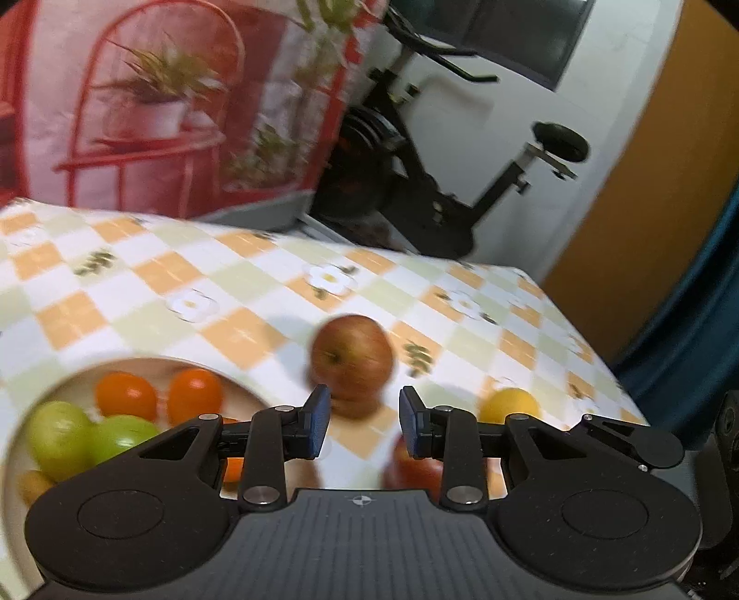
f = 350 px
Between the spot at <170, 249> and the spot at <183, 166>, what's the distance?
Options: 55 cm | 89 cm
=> 55 cm
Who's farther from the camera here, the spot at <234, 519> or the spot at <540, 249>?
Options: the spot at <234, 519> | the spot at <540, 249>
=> the spot at <540, 249>
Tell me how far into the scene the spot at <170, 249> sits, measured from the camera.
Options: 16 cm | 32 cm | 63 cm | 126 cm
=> 32 cm
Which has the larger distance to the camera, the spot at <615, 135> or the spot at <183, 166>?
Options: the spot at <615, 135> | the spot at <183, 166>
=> the spot at <615, 135>
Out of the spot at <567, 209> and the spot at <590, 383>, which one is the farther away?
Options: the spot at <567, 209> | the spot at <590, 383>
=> the spot at <567, 209>
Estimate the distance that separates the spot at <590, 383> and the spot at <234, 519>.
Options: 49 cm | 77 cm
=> 49 cm
